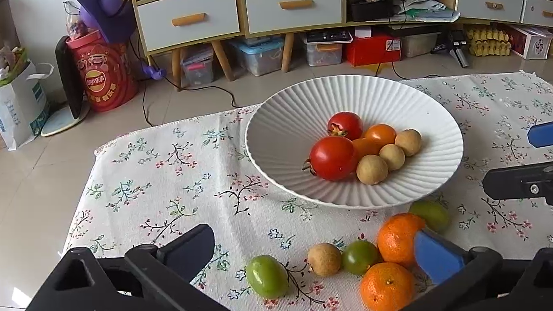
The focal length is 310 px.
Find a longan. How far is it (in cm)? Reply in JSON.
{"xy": [324, 259], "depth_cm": 21.2}
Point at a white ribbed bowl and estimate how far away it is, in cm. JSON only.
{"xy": [282, 122], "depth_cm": 32.4}
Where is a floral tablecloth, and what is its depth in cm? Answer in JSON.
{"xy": [156, 172], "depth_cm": 31.6}
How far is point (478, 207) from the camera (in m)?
0.260
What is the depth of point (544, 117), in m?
0.375
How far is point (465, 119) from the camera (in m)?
0.376
